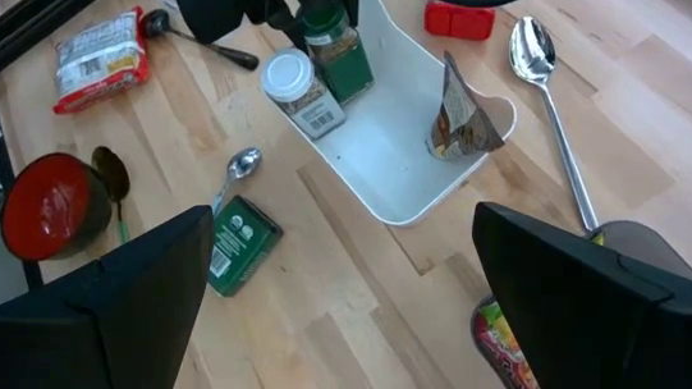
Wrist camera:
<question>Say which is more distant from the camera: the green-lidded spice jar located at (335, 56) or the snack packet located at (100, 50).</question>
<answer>the snack packet</answer>
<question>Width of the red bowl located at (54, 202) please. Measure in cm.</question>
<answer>12 centimeters</answer>
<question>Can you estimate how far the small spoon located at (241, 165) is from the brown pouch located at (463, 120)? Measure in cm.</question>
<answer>23 centimeters</answer>
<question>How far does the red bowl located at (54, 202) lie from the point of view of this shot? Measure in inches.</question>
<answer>18 inches</answer>
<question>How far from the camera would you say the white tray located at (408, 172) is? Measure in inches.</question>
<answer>16 inches</answer>
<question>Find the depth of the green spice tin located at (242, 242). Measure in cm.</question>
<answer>40 centimeters</answer>
